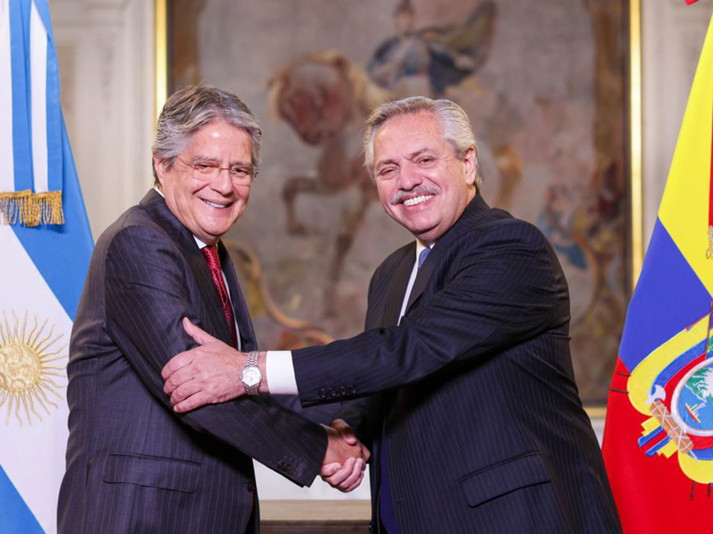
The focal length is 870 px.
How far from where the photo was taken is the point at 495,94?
6.29 meters

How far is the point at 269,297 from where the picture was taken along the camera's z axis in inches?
247

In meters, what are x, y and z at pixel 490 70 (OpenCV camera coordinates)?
(0.96, -1.42, 6.28)

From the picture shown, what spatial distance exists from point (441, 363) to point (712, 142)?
1741 millimetres

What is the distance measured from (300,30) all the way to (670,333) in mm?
3786

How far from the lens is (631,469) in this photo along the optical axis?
137 inches

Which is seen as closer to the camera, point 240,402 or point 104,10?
point 240,402

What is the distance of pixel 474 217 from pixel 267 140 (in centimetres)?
369

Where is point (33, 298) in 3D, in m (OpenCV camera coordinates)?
(-1.33, 0.13, 3.57)

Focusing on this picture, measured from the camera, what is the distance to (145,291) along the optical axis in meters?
2.43

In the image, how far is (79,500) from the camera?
95.6 inches

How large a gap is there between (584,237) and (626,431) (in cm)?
300

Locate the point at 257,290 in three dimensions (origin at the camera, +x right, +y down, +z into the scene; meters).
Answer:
(-0.71, 0.17, 6.26)

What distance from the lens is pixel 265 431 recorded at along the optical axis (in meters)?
2.46

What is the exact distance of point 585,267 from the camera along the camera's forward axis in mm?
6314

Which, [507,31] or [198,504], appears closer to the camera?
[198,504]

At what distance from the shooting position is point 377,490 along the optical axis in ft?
9.04

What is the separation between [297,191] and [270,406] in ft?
12.7

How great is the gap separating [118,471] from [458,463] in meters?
0.94

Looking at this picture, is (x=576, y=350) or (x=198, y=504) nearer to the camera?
(x=198, y=504)

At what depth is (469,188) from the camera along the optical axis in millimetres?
2908
